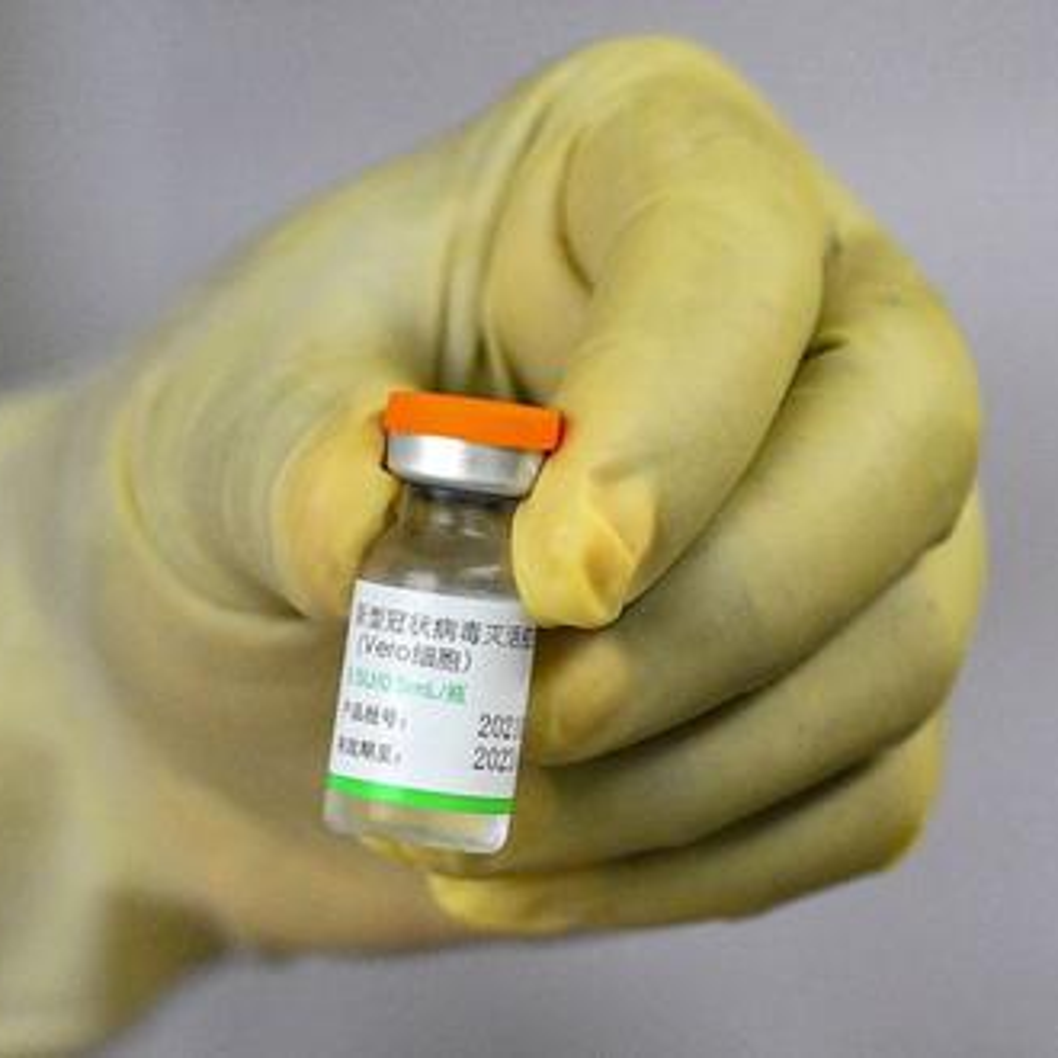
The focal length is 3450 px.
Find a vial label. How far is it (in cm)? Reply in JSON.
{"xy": [431, 700], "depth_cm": 28.8}
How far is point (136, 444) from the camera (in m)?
0.403
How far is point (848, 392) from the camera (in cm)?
32.3
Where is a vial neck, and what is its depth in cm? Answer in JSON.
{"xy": [456, 511], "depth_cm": 30.0}
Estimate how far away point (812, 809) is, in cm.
35.3
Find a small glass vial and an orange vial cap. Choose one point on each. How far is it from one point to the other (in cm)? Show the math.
Small glass vial: at (440, 633), depth ≈ 28.9 cm
Orange vial cap: at (472, 421), depth ≈ 28.9 cm
Gap in the image plane ≈ 1.8 cm
Depth gap = 28.9 − 28.9 = 0.0 cm
Total distance = √(gap in the image plane² + depth gap²) = √(1.8² + 0.0²) = 1.8 cm
